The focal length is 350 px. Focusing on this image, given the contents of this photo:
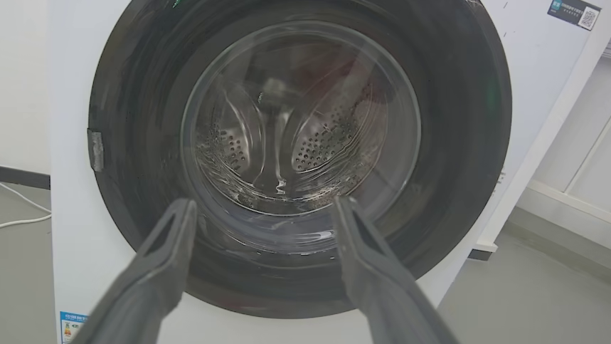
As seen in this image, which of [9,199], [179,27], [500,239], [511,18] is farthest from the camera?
[500,239]

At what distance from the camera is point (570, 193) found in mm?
1734

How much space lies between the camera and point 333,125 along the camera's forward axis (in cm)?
48.4

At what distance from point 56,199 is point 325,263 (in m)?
0.375

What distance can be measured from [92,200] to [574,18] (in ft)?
2.081

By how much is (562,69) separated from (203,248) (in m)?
0.509

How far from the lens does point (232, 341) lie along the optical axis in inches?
22.29

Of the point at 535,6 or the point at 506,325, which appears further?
the point at 506,325

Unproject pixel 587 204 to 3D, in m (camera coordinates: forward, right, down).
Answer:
(1.707, 1.322, 0.152)

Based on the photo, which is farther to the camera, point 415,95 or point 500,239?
point 500,239

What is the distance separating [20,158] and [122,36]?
0.911m

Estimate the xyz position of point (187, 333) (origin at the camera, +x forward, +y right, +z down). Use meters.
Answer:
(0.545, -0.194, 0.267)

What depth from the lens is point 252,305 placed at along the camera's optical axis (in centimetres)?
49.2

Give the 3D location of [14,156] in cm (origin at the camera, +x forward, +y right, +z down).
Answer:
(94.4, -86.4, -4.9)

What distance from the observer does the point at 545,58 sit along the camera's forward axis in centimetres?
44.1

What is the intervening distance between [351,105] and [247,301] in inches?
12.23

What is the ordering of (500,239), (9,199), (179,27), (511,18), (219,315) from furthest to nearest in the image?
(500,239) → (9,199) → (219,315) → (511,18) → (179,27)

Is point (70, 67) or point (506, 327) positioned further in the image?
point (506, 327)

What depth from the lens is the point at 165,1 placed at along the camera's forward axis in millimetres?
332

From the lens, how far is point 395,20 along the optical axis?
38.1 centimetres

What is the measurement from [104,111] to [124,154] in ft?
0.172

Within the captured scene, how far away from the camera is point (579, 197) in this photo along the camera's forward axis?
172.8 centimetres

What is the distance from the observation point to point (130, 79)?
35.6 cm
